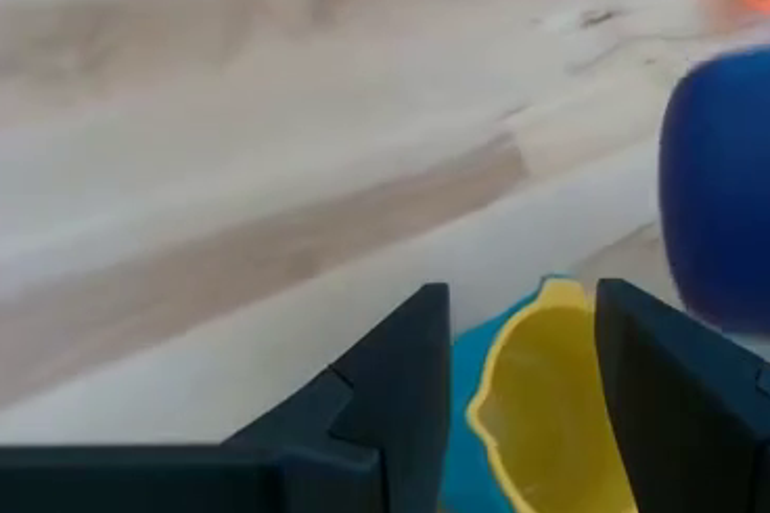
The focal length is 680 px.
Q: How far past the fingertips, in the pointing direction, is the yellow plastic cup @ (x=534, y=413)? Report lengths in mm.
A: 133 millimetres
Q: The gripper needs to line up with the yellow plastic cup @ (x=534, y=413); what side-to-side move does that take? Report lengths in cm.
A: right by 2 centimetres
